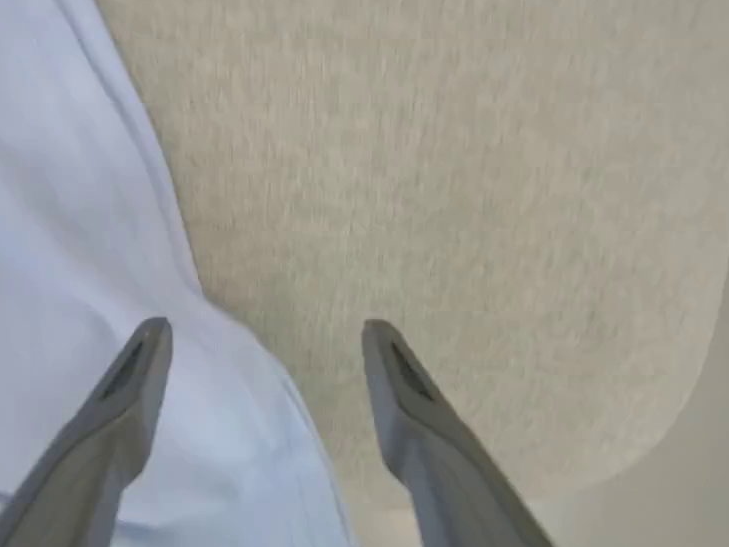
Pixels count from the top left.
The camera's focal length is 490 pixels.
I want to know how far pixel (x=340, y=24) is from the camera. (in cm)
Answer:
15.5 cm
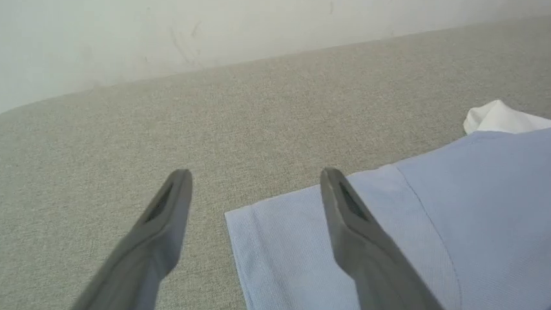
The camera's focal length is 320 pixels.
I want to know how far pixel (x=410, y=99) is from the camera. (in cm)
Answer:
31.4 cm
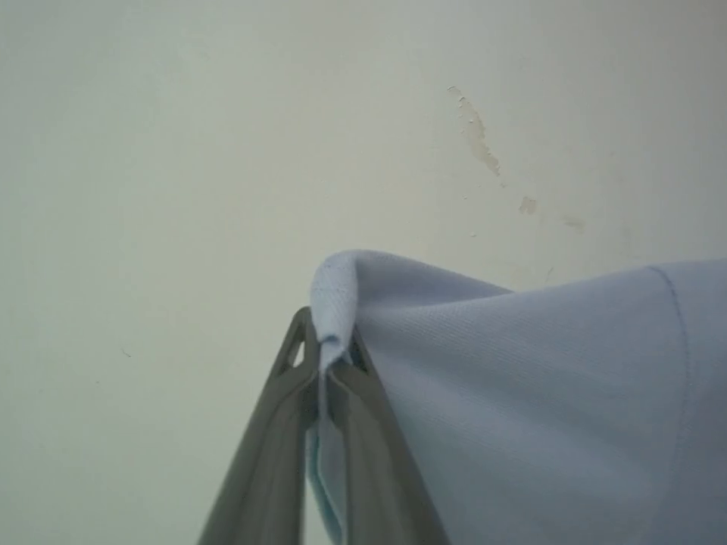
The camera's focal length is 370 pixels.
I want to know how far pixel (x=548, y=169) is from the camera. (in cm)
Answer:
34.5 cm
